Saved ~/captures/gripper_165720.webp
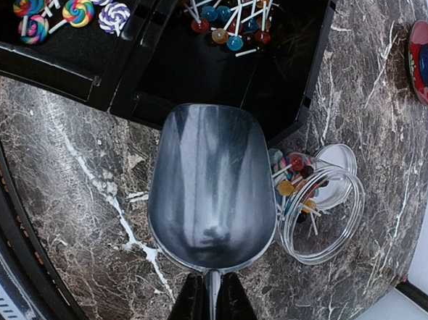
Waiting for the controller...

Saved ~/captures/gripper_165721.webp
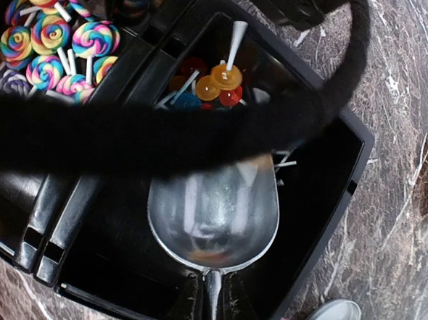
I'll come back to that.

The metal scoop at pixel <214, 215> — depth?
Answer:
Somewhere near 11.7 cm.
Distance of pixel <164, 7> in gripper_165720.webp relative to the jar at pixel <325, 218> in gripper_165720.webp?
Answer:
Somewhere around 31.7 cm.
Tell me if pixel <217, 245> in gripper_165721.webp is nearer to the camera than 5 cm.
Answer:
No.
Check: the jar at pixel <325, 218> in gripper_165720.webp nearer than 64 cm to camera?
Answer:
Yes.
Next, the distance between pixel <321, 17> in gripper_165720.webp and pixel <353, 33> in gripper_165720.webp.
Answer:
I get 15.1 cm.
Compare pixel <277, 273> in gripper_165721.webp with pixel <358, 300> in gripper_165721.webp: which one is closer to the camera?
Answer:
The closer one is pixel <277, 273> in gripper_165721.webp.
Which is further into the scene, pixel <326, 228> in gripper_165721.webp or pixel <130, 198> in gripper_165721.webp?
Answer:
Pixel <130, 198> in gripper_165721.webp is farther.
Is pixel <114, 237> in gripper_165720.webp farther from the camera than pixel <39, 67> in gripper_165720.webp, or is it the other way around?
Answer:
Pixel <114, 237> in gripper_165720.webp is farther.
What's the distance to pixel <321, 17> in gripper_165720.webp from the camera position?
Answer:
Close to 16.0 cm.
